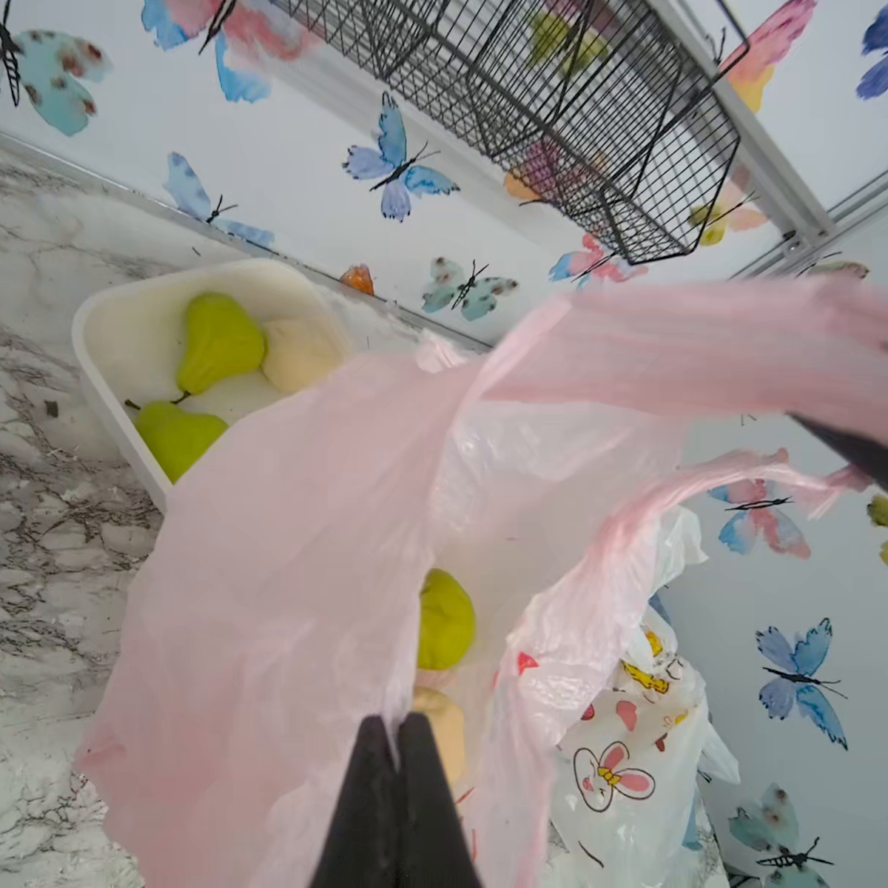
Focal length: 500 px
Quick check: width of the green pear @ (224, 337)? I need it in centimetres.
Roughly 6.8cm

